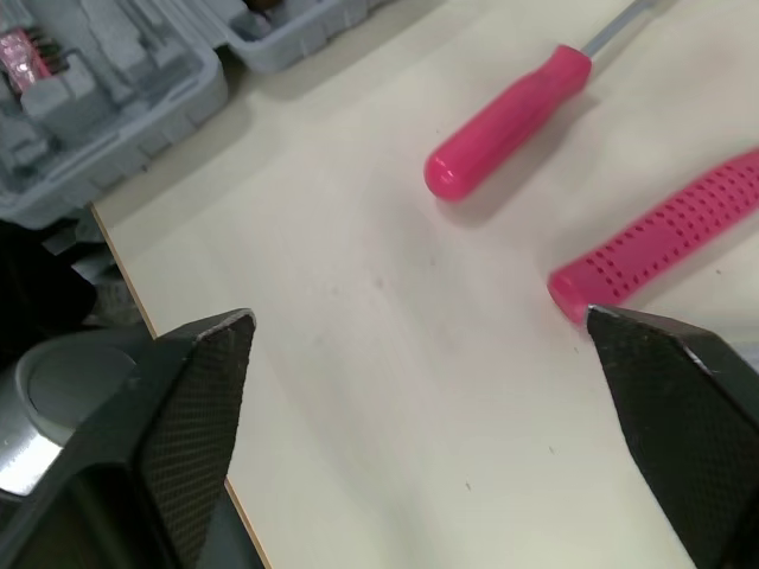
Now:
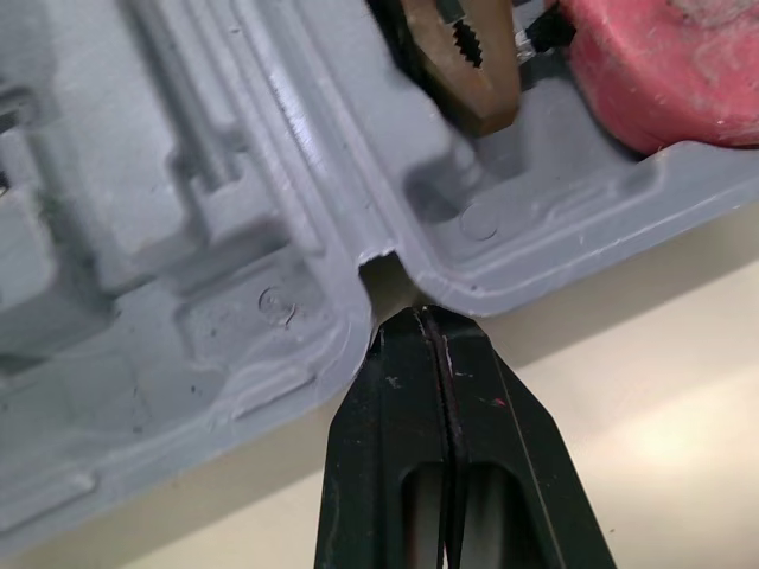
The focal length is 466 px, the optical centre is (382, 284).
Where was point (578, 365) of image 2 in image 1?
[422, 28]
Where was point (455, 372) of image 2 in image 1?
on the gripper
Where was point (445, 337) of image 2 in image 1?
on the gripper
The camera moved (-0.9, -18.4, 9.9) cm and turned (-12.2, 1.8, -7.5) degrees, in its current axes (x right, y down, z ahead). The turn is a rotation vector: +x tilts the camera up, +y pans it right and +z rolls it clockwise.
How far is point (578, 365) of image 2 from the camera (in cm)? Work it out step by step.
Same point in image 1: (422, 28)
Lens distortion: small
Corrected for the turn = (422, 28) rotated by (12.2, -1.8, 7.5) degrees = (458, -111)
Parallax in y = -111 - 365 = -476 px
Pixels from centre = -111 - 284 = -395 px
Depth = (focal length * move down - pixels from centre * move ahead) / parallax = (466 * (-18.4) - (-395) * 9.9) / (-476) = (-8574.4 - (-3910.5)) / (-476) = -4663.9 / (-476) = 9.8 cm
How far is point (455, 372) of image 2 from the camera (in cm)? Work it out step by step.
Same point in image 1: it moves with the camera, so can't triangulate
Depth ≈ 7.0 cm
